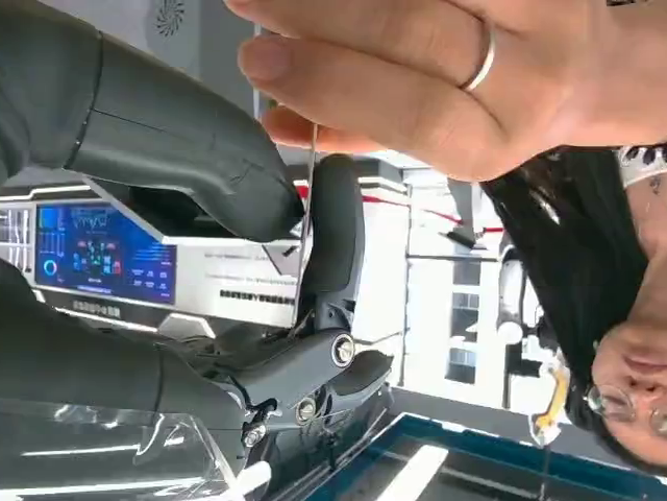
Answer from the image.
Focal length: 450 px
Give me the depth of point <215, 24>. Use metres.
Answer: The camera is 1.036 m from point <215, 24>.
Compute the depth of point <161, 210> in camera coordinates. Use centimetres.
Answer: 94.8 cm.
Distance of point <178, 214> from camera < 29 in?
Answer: No
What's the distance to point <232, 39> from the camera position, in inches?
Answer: About 41.7 in from the camera.
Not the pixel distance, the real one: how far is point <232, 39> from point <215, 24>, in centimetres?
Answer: Somewhere around 5.1 cm.
